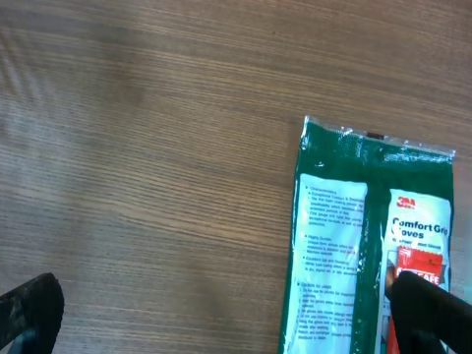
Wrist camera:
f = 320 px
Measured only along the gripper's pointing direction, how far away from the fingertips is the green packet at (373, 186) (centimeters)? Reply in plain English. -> The forward offset of the green packet at (373, 186) from the gripper's fingertips along the gripper's pointing direction is 14.4 centimeters.
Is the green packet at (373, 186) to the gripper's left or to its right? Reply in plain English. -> Aligning the TCP with the green packet at (373, 186) requires a shift to the right.
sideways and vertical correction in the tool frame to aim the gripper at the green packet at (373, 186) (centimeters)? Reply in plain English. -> The in-plane displacement from the gripper axis to the green packet at (373, 186) amounts to 11.0 centimeters to the right and 4.1 centimeters down.
